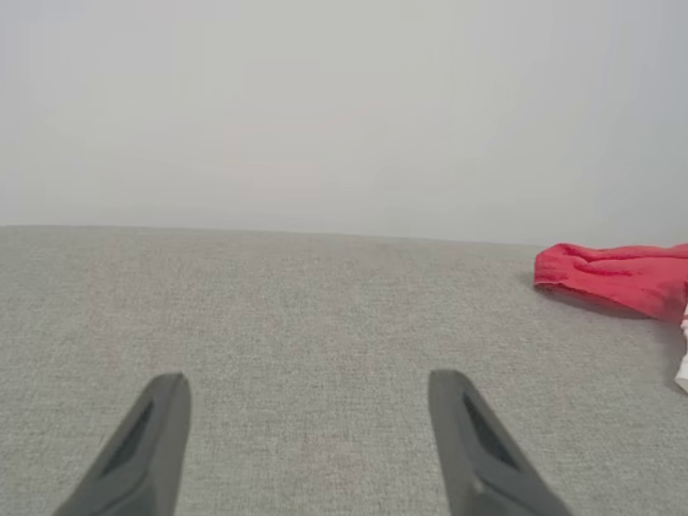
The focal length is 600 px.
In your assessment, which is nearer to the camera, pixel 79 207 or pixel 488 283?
pixel 488 283

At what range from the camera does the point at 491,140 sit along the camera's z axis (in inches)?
26.08

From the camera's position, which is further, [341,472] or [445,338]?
[445,338]

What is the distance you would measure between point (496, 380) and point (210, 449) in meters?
0.149

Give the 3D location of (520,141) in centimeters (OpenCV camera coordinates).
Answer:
(18.8, -12.2, 66.5)

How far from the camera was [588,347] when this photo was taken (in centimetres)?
34.5

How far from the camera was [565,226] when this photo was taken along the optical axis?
2.336ft

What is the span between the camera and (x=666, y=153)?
0.685 metres

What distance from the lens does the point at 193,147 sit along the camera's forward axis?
64.0 cm

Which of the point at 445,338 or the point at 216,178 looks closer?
the point at 445,338

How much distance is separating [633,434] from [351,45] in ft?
1.506

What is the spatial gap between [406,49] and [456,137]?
0.105 m

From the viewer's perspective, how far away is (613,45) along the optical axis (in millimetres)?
633

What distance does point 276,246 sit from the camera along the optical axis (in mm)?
456

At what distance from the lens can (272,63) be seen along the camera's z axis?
2.013 ft

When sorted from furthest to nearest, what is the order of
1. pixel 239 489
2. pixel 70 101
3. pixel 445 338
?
pixel 70 101
pixel 445 338
pixel 239 489

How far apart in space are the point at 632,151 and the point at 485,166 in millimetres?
162

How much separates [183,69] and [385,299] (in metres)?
0.362

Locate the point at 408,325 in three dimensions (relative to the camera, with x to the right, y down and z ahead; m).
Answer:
(0.038, 0.040, 0.351)

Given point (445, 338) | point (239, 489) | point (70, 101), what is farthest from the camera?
point (70, 101)

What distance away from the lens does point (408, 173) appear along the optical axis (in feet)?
2.197

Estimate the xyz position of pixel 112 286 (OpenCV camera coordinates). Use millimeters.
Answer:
(-147, 18, 379)

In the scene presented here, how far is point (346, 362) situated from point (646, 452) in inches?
5.86
